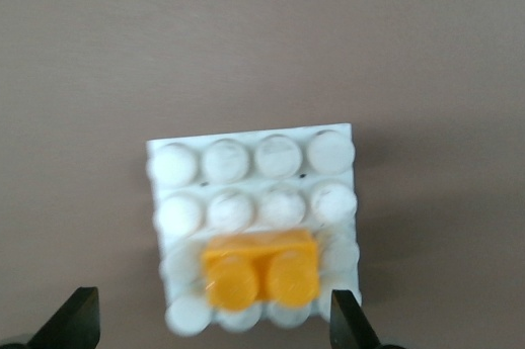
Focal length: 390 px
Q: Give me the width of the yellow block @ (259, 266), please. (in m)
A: 0.038
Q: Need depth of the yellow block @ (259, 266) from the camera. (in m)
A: 0.209
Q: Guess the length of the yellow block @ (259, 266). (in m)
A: 0.059
